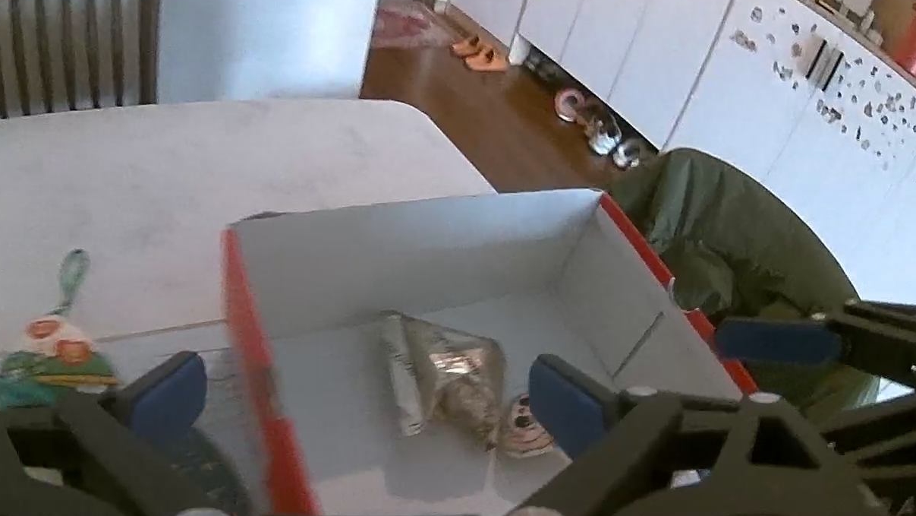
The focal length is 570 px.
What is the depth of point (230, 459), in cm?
31.8
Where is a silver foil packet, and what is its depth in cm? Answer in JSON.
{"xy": [444, 373], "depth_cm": 33.9}
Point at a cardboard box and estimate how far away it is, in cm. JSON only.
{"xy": [558, 273], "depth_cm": 46.5}
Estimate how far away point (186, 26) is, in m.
1.192
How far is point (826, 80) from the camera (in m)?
1.289
